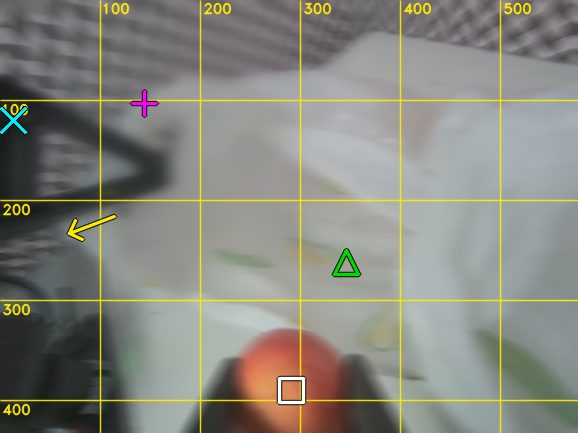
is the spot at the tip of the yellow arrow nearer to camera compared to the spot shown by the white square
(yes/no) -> no
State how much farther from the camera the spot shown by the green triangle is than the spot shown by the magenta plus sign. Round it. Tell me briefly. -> It's 17 cm deeper.
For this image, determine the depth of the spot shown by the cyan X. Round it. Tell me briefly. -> I'd say 11 cm.
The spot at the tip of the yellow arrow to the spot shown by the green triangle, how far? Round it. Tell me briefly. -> Just about 25 cm.
